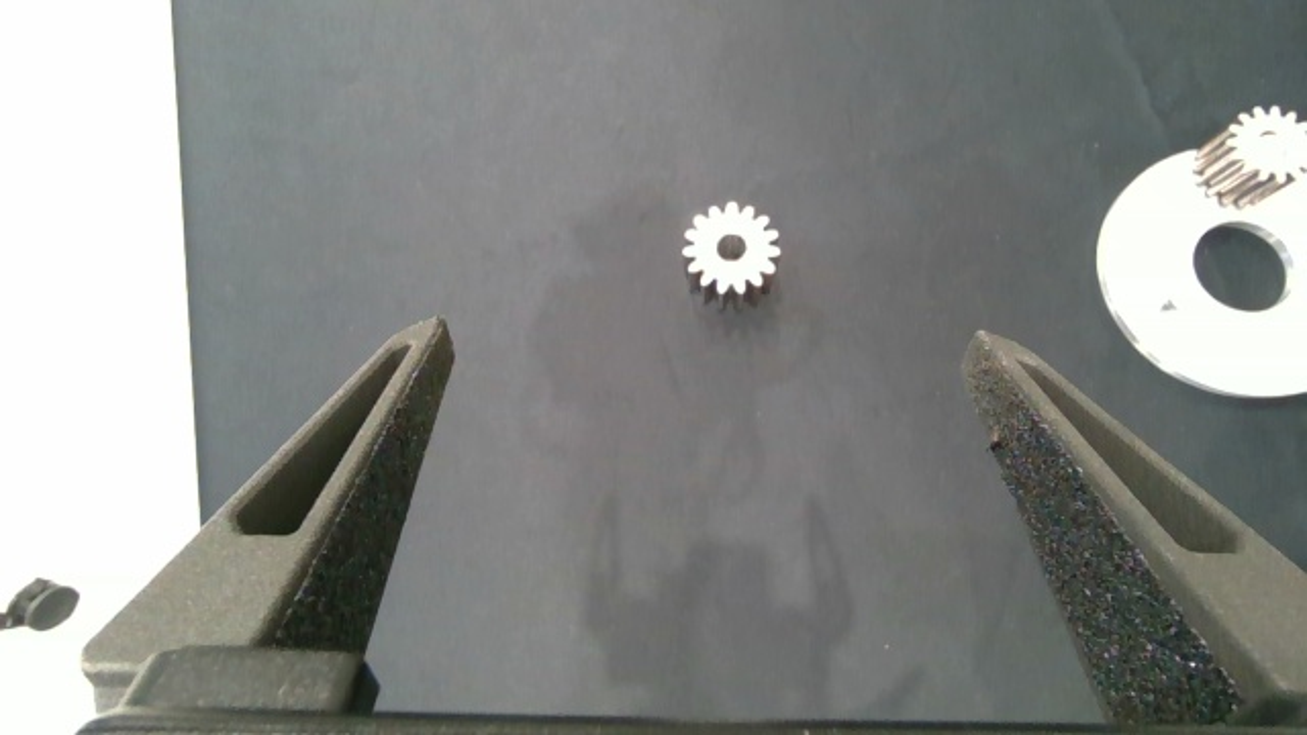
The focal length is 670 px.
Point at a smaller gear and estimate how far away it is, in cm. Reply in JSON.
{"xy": [732, 254], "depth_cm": 36.8}
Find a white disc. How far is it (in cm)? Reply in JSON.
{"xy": [1232, 350], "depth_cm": 34.4}
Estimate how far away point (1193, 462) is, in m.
0.339
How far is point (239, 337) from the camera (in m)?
0.392
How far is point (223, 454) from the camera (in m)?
0.378
